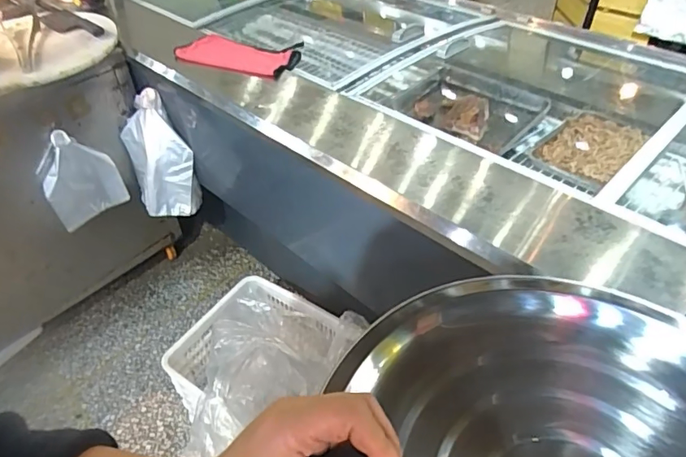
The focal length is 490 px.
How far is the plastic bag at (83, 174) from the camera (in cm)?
135.0
